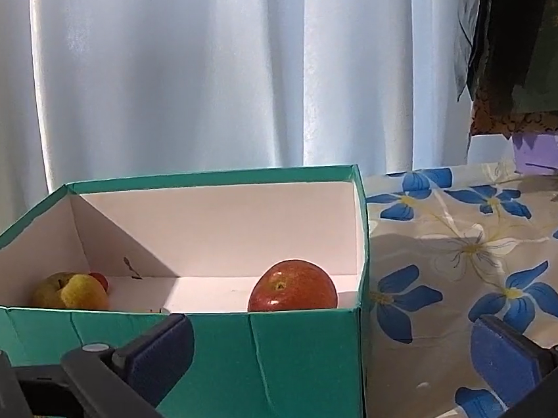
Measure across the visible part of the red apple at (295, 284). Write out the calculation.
True size ~ 5.9 cm
Edges: (254, 287), (333, 283)
Size in pixels = sqrt((333 - 254)**2 + (287 - 283)**2) = 79 px
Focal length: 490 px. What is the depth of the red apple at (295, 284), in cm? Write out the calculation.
Distance from the camera = focal length * true size / size in pixels = 490 * 5.9 / 79 = 36.6 cm
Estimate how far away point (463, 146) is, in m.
0.692
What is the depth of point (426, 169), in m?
0.627
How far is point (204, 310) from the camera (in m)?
0.410
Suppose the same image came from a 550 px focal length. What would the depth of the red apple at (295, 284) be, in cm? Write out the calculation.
Distance from the camera = focal length * true size / size in pixels = 550 * 5.9 / 79 = 41.1 cm
